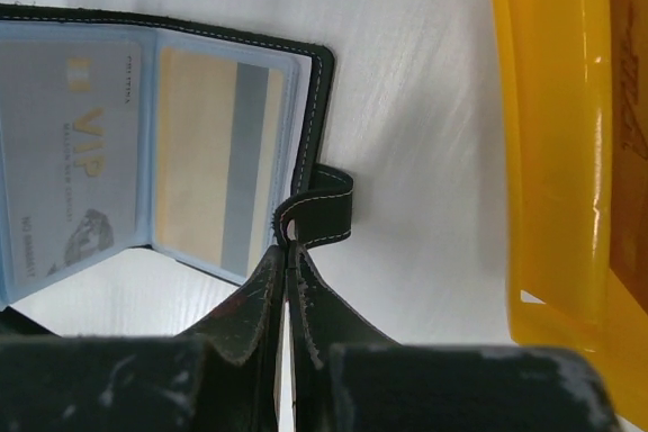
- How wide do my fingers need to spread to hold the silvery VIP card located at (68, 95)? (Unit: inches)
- Roughly 2.0 inches.
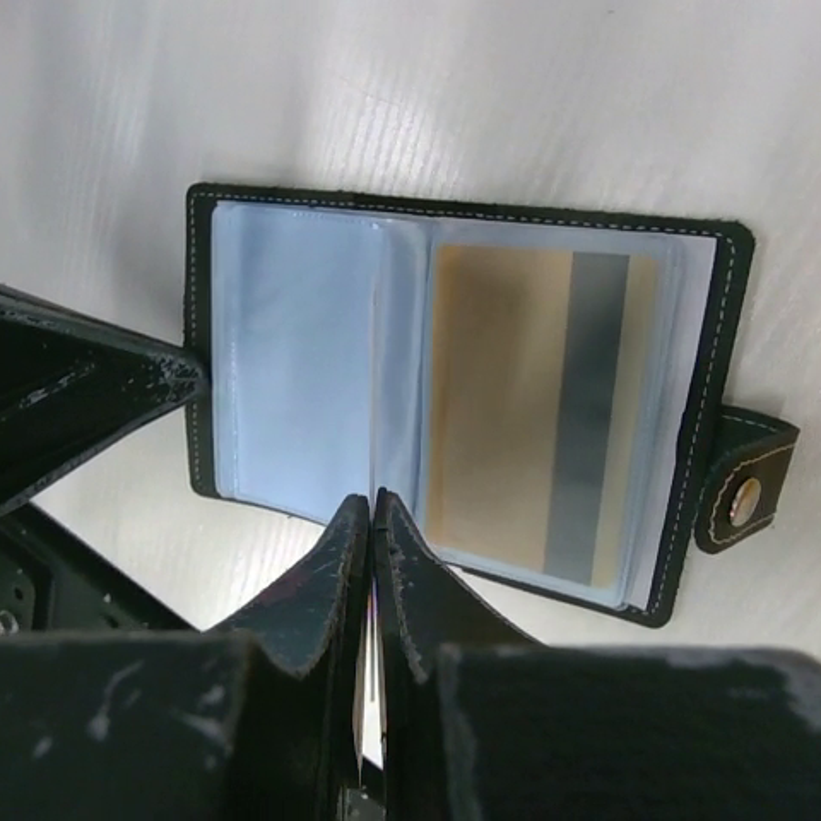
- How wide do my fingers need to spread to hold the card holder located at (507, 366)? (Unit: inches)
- Roughly 3.9 inches.
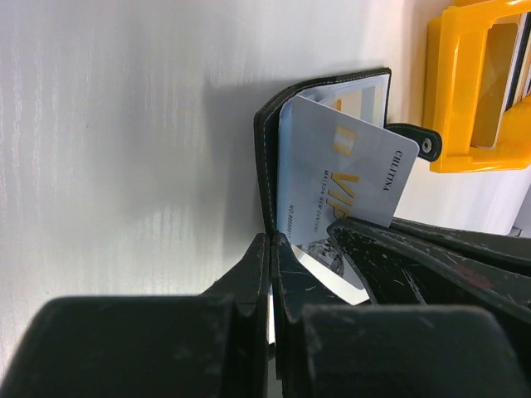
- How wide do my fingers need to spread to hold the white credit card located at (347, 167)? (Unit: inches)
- Roughly 1.9 inches.
